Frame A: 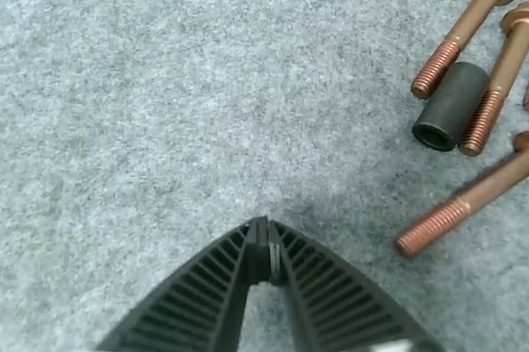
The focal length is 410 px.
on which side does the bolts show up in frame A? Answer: Right
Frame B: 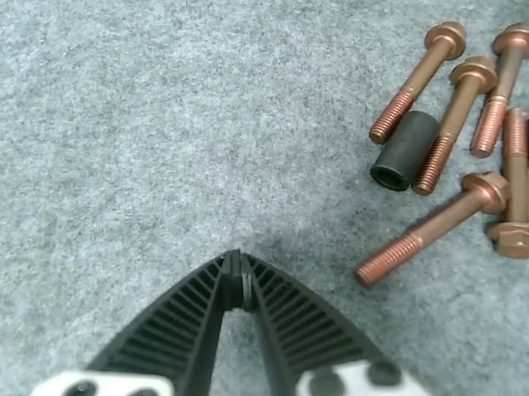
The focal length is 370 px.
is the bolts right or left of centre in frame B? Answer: Right
